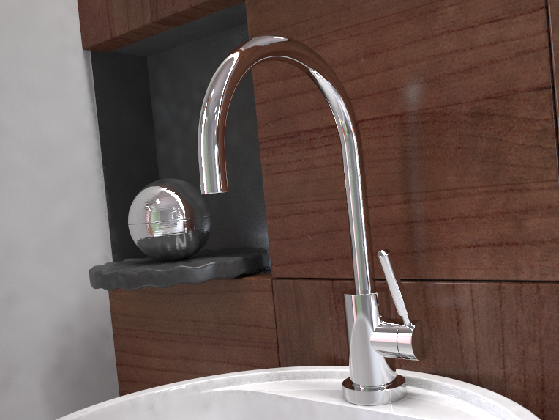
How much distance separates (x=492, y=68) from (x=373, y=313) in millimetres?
228

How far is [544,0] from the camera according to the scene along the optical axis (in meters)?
0.51

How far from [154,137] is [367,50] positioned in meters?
0.48

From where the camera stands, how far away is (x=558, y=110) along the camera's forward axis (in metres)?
0.50

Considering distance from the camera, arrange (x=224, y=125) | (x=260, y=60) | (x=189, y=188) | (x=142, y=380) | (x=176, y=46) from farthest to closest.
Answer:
(x=176, y=46)
(x=142, y=380)
(x=189, y=188)
(x=260, y=60)
(x=224, y=125)

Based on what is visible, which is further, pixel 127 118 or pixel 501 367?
pixel 127 118

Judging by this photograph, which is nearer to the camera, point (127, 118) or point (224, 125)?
point (224, 125)

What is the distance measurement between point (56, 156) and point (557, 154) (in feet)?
2.08

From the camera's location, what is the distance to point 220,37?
90 cm

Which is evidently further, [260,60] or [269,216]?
[269,216]

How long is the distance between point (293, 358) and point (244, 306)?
3.4 inches

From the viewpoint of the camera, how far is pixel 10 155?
83cm

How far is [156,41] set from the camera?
0.92 metres

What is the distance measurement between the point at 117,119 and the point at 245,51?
20.8 inches

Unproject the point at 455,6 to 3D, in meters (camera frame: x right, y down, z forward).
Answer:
(0.15, -0.17, 0.55)

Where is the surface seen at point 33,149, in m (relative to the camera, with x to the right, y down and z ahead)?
(-0.32, -0.08, 0.85)

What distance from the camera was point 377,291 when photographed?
568 millimetres

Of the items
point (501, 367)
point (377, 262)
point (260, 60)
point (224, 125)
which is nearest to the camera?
point (224, 125)

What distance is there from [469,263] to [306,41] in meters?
0.27

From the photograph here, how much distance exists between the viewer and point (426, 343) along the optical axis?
551 millimetres

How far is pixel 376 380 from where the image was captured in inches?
22.0

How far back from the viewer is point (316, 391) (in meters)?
0.61

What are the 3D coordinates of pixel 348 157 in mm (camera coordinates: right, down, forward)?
(61, -46, 568)
